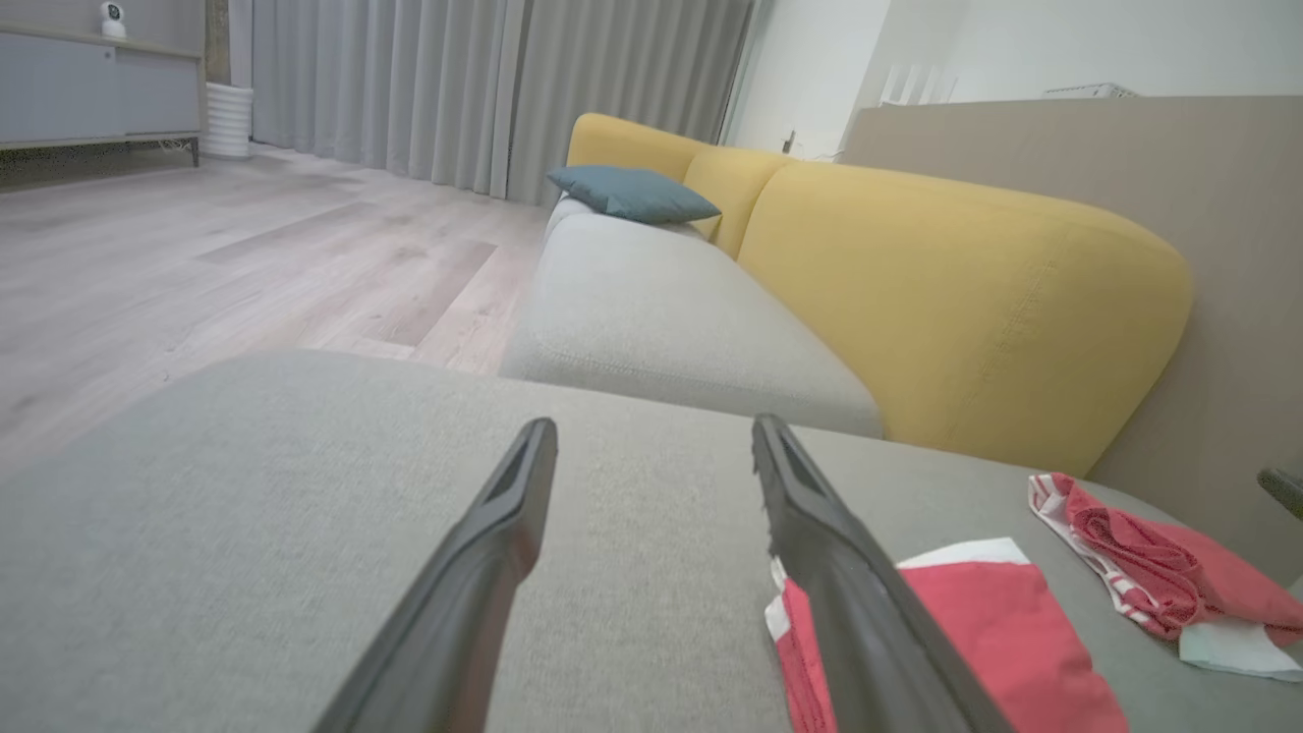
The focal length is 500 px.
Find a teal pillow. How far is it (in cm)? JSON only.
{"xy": [631, 194], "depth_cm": 163.7}
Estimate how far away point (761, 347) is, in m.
0.751
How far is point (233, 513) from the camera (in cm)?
25.3
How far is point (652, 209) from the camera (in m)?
1.657
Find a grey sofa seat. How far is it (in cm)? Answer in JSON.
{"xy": [654, 324], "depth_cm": 72.5}
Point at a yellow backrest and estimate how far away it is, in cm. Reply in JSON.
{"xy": [993, 298], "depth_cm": 64.8}
